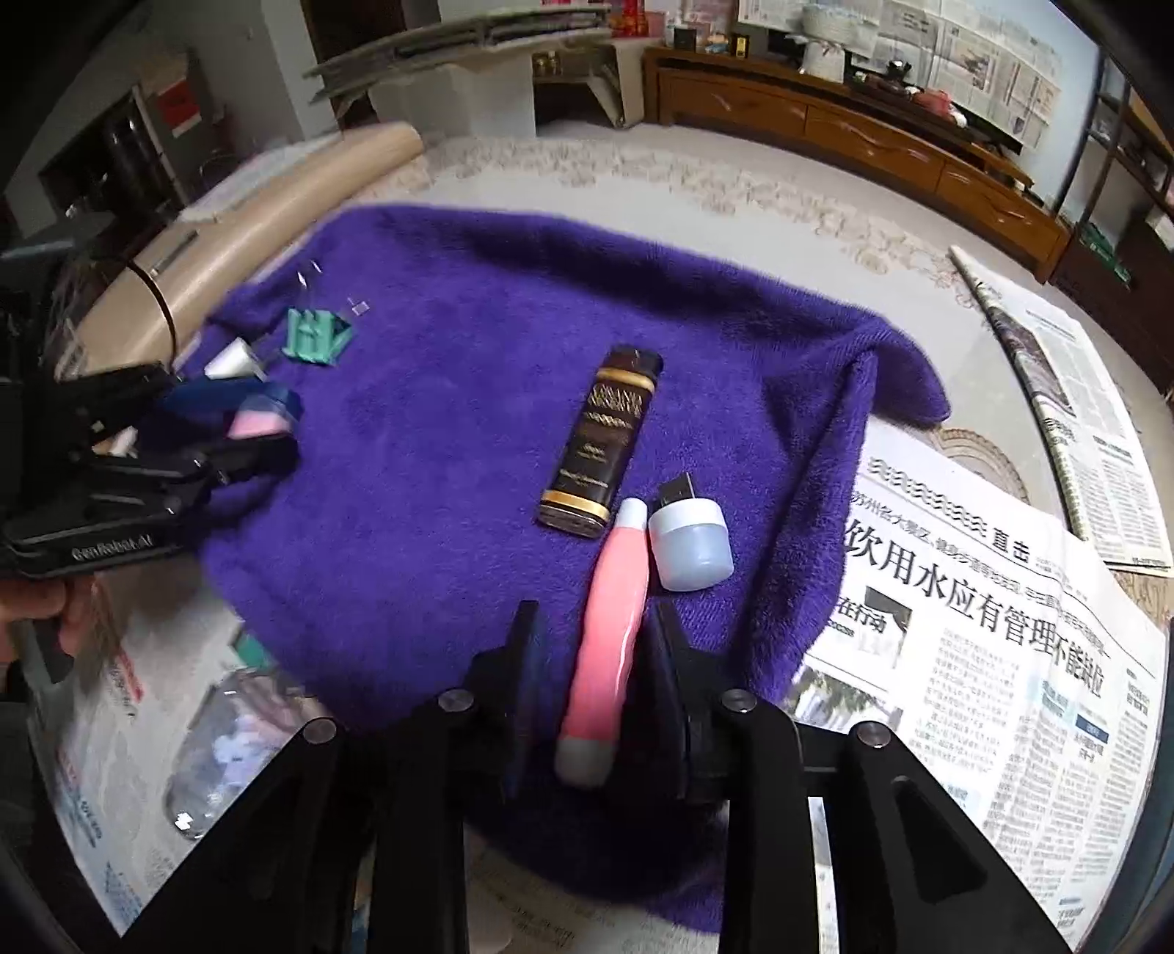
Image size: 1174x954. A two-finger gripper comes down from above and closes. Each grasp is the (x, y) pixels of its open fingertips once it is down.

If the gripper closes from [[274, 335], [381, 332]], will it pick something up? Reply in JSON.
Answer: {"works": true}

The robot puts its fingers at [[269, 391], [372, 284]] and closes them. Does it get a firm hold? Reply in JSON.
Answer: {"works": false, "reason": "slips"}

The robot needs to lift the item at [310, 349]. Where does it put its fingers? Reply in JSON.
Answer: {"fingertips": [[277, 332], [365, 349]]}

